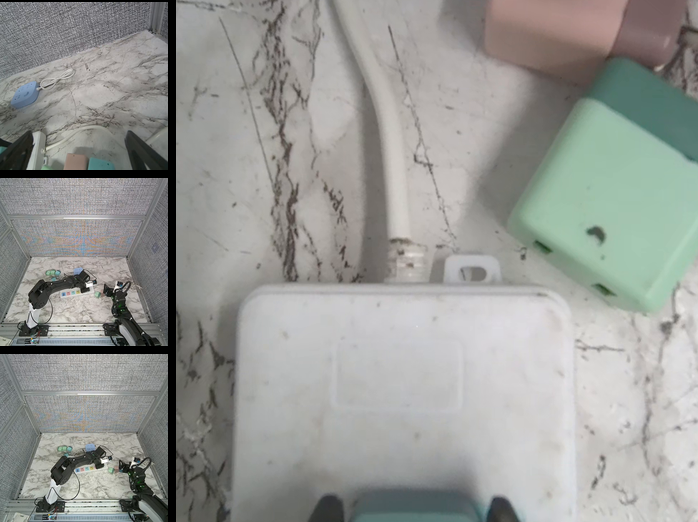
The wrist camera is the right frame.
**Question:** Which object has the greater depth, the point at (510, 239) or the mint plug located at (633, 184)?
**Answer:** The point at (510, 239).

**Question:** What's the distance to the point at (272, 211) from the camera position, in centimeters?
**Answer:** Roughly 13.0 cm.

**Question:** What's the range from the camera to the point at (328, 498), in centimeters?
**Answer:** Roughly 9.2 cm.

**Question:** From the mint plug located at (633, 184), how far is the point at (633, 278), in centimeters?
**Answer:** Roughly 1.9 cm.

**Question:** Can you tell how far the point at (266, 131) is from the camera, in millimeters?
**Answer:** Roughly 132 mm.

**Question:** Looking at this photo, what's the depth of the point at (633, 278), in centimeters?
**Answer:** Roughly 10.5 cm.

